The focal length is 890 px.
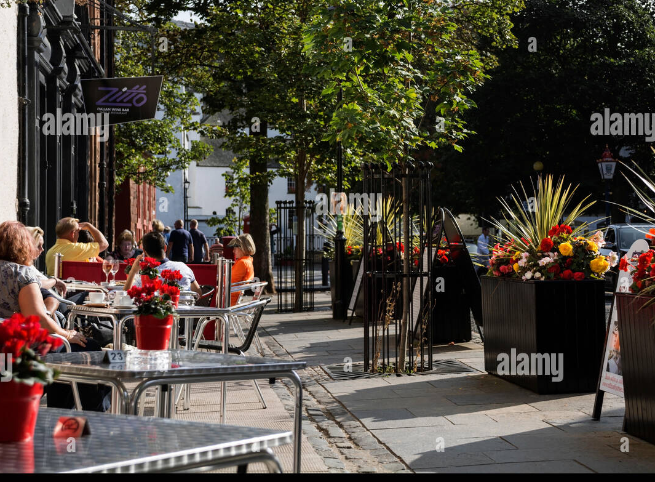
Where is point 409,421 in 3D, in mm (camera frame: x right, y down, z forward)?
(637, 1402, 6916)

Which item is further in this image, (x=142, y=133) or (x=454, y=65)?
(x=142, y=133)

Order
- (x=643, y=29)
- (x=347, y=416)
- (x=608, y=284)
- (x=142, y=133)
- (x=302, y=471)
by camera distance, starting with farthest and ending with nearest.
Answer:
(x=643, y=29) → (x=142, y=133) → (x=608, y=284) → (x=347, y=416) → (x=302, y=471)

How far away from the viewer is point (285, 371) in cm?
359

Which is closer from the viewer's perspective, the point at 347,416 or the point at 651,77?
the point at 347,416

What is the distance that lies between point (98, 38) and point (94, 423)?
18.3 meters

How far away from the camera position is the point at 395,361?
1000cm

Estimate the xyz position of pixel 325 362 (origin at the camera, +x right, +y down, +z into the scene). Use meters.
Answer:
(-0.03, 1.42, 10.41)

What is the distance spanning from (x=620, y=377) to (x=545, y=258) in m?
1.59

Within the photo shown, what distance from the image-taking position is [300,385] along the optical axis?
3.68m

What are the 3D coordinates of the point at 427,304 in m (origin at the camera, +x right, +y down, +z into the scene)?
(1.15, 0.73, 10.22)

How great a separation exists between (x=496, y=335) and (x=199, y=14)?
1630 centimetres

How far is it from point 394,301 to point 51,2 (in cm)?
577

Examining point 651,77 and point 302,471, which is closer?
point 302,471

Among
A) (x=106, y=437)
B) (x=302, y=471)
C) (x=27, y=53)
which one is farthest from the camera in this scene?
(x=27, y=53)

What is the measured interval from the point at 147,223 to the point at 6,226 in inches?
1623

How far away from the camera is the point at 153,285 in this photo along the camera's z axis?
419cm

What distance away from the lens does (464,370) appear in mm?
9386

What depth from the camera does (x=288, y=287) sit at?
86.7ft

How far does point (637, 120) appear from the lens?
3477 cm

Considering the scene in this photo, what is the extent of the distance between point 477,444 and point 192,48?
1847cm

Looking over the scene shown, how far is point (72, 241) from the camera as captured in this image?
1058cm

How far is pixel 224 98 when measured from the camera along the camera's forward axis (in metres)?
20.0
